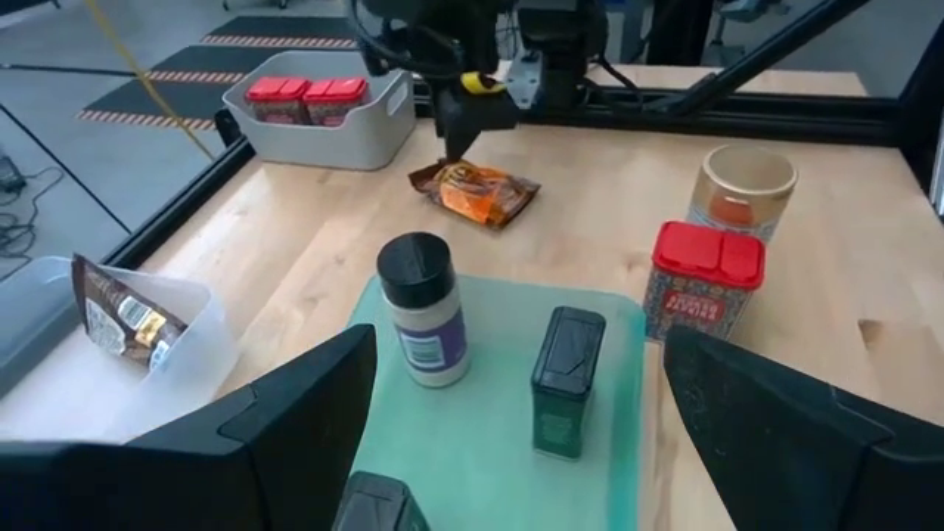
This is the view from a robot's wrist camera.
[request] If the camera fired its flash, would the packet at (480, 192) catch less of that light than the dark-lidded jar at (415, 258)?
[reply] yes
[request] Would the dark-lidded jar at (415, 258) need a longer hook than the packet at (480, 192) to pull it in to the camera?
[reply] no
